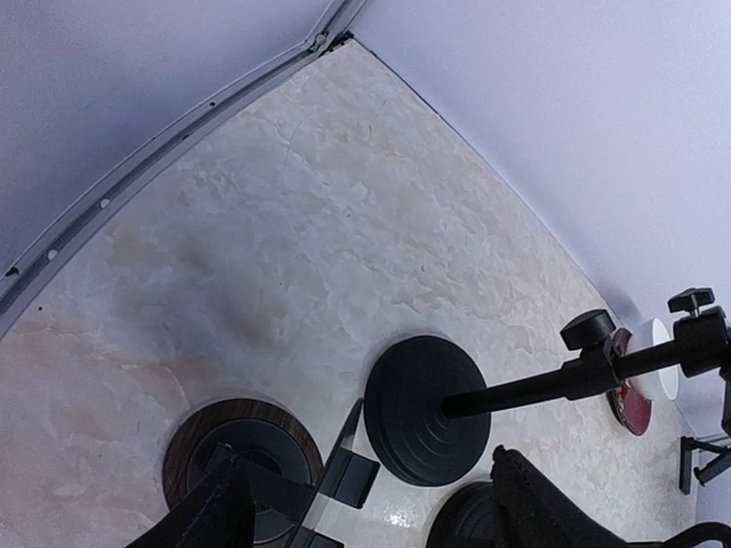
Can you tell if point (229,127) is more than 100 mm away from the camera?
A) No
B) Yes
B
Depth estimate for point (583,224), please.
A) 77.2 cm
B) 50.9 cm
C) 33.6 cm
B
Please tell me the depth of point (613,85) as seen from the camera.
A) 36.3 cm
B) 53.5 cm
A
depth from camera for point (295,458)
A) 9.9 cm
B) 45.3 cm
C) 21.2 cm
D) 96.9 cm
C
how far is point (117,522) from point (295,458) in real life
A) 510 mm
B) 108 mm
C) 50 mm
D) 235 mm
B
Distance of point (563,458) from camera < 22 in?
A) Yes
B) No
A
